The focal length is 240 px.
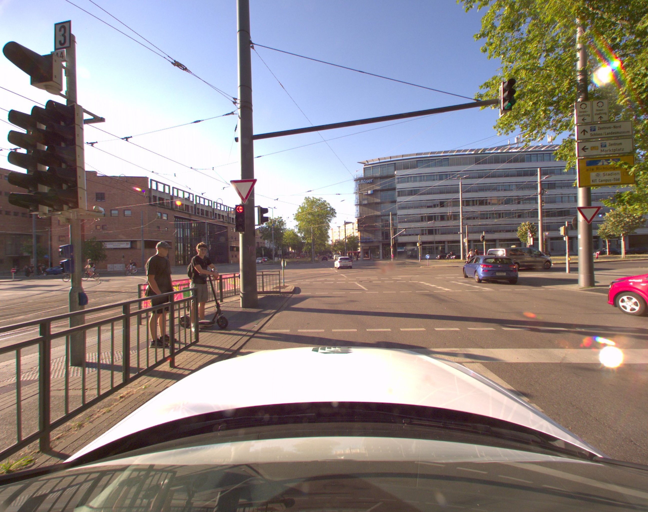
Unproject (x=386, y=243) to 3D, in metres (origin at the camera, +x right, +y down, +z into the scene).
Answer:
(15.88, -3.10, 66.86)

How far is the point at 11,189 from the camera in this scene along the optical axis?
165 feet

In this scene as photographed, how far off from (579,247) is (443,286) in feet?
234

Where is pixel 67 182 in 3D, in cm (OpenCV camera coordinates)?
(-348, -94, 323)

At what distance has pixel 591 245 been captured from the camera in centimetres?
5787

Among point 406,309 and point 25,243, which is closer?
point 406,309

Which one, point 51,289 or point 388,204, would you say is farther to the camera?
point 388,204

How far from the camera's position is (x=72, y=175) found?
302 centimetres

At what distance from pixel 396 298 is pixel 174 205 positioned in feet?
231

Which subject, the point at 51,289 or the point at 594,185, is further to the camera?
the point at 51,289

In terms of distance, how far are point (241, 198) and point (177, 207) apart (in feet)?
218

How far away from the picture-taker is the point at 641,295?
5792 millimetres

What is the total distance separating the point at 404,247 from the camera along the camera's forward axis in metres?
61.9

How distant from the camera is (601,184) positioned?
9987 millimetres

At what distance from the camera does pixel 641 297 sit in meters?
5.76

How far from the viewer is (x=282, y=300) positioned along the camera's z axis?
857 cm

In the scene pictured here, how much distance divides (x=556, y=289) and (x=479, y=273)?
2.99 m

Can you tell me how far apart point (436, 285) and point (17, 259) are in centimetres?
8484

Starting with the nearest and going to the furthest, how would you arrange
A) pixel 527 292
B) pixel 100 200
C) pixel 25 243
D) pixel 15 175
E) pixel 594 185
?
pixel 15 175 < pixel 527 292 < pixel 594 185 < pixel 25 243 < pixel 100 200

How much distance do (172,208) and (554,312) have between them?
235 ft

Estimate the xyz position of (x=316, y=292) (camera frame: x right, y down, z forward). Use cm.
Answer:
(-53, 160, 1031)

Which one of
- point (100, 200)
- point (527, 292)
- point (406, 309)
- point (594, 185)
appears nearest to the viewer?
point (406, 309)

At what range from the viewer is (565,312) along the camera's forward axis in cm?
631
